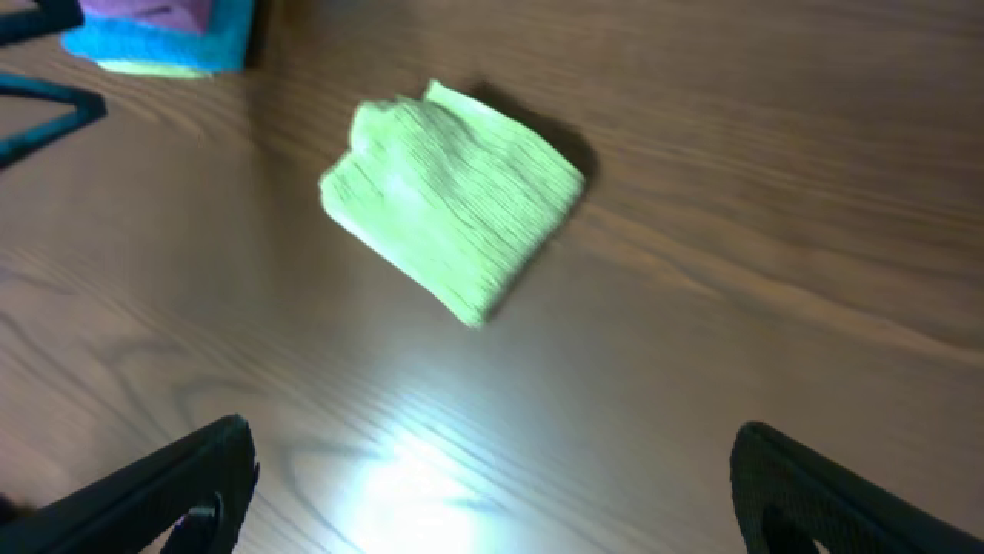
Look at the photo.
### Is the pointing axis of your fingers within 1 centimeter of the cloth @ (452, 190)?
no

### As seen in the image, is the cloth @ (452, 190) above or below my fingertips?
above

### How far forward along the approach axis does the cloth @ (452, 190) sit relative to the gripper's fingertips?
about 24.3 centimeters

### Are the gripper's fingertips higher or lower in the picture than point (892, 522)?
higher

